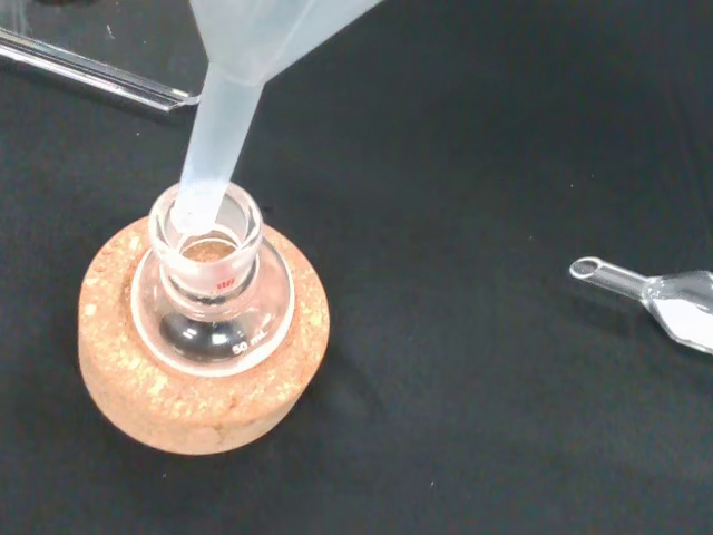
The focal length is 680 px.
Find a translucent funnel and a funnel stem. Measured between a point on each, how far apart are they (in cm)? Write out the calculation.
Translucent funnel: at (680, 300), depth ≈ 32.5 cm
Funnel stem: at (591, 270), depth ≈ 31.4 cm
Difference across the image ≈ 4.8 cm
Depth difference = 32.5 - 31.4 = 1.1 cm
Straight-line distance = sqrt(difference across the image^2 + depth difference^2) = sqrt(4.8^2 + 1.1^2) = 4.9 cm
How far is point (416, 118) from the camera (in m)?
0.348
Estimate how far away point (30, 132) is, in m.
0.262
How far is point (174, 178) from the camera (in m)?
0.275
